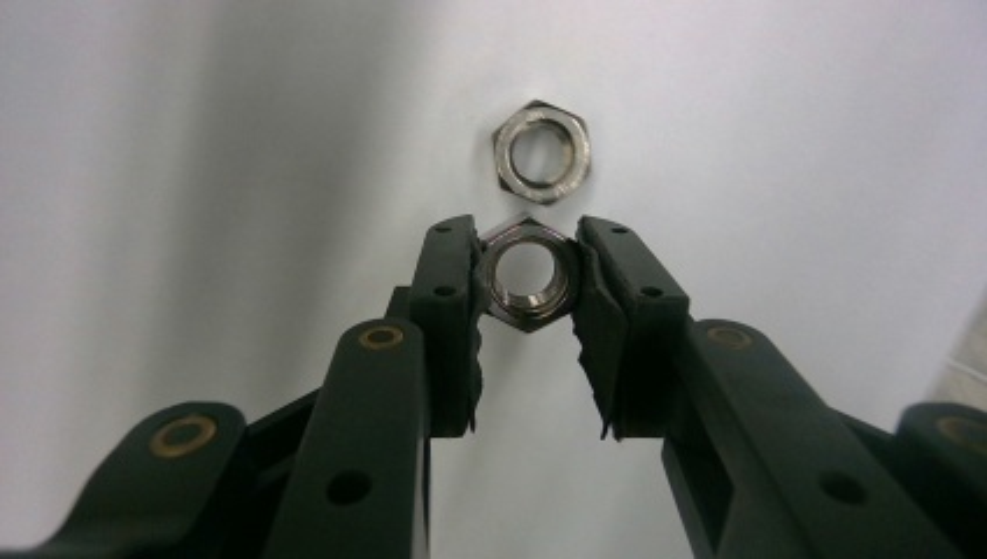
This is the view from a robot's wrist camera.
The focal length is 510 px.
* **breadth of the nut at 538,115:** 0.022 m.
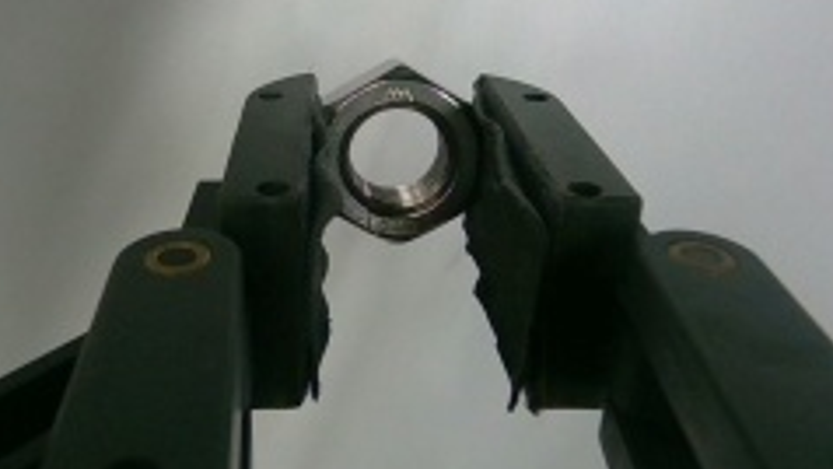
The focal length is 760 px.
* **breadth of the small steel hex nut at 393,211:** 0.019 m.
